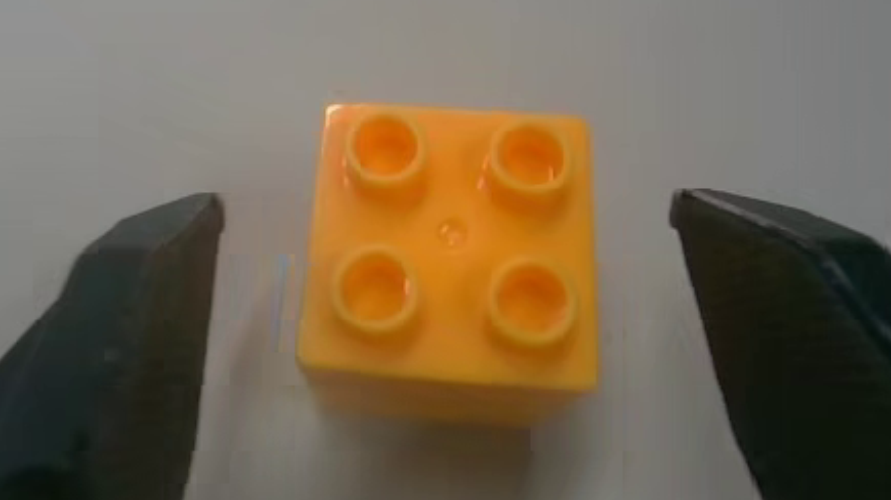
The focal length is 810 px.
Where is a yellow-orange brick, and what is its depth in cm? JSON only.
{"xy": [449, 308], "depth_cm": 8.7}
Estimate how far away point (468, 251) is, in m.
0.090
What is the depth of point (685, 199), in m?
0.100
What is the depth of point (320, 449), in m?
0.106
